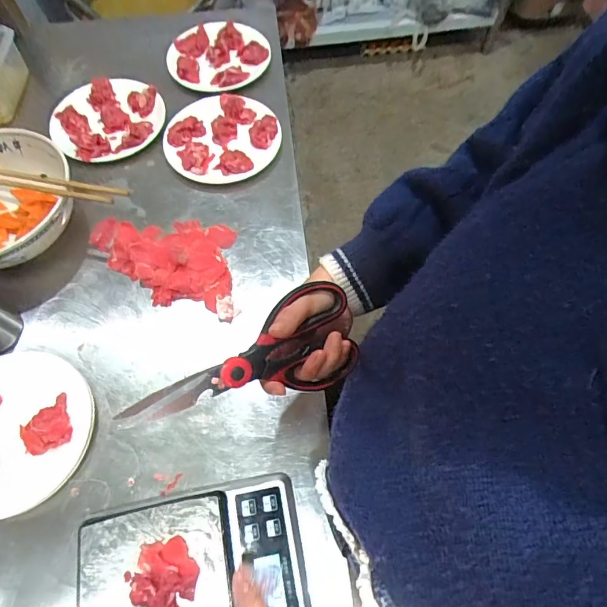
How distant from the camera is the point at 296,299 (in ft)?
1.18

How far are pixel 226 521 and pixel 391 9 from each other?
223.6cm

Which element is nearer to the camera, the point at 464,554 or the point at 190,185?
the point at 464,554

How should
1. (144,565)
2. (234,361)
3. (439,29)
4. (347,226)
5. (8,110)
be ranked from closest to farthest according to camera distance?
(234,361) → (144,565) → (8,110) → (347,226) → (439,29)

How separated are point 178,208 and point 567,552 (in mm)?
594

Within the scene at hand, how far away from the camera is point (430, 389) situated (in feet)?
0.69

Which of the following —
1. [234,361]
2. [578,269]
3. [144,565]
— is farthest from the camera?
[144,565]

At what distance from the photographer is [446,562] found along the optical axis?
7.35 inches

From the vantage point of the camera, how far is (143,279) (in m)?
0.57

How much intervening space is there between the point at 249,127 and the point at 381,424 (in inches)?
21.73

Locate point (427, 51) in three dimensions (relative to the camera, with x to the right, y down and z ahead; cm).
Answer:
(56.4, -114.8, 197.8)

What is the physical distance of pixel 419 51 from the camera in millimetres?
1998

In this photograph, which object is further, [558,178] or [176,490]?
[176,490]

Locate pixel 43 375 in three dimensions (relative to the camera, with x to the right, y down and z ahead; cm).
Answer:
(-30.5, 8.5, 50.9)

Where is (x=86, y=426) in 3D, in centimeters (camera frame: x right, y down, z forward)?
(-24.0, 13.6, 48.1)

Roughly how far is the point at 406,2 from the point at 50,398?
7.101 ft

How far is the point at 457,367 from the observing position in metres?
0.20

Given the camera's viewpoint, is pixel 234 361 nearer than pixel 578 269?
No

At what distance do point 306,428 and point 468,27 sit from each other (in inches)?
81.03

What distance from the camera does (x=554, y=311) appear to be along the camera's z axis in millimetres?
171

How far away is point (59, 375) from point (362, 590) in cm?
42.3

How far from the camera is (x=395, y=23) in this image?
6.578 ft

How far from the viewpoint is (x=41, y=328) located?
561 mm
